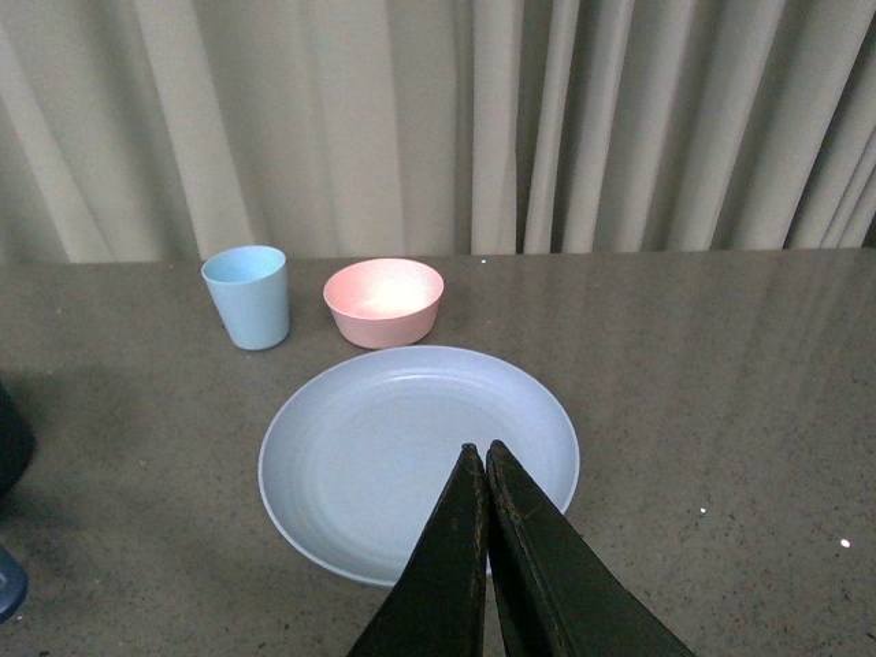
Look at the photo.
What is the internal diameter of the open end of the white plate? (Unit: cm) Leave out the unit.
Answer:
20.5
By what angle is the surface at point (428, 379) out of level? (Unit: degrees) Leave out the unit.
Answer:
29
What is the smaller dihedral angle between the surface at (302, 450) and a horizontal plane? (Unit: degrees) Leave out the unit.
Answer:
31
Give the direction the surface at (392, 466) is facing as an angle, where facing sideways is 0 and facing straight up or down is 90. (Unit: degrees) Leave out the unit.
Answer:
87
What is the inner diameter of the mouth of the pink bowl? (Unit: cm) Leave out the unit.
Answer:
11.2
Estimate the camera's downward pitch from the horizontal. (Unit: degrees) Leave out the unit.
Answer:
32
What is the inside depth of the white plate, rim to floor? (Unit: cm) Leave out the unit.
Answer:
2.5
